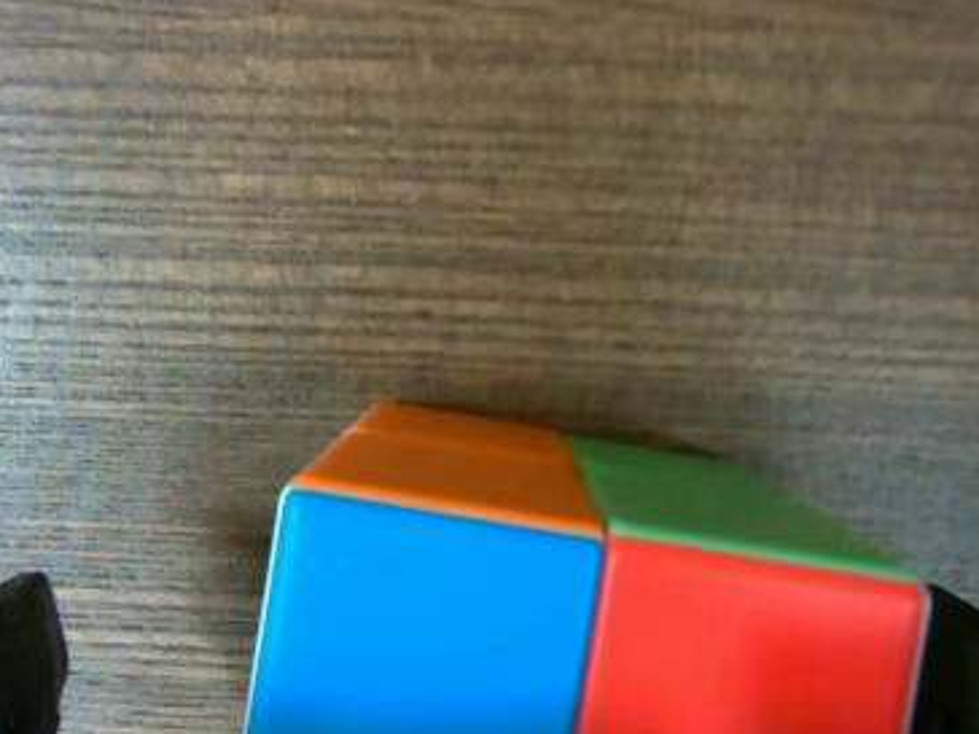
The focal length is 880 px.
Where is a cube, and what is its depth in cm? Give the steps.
Pixel: (437, 544)
Edge pixels: (267, 586), (588, 638)
Size in the image = √((588 − 267)² + (638 − 586)²) = 325 px
Real size ≈ 2.5 cm
Depth = focal length × real size ÷ size in the image = 880 × 2.5 ÷ 325 = 6.8 cm
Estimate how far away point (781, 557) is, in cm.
6.9
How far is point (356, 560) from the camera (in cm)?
6.8
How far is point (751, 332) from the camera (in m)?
0.117
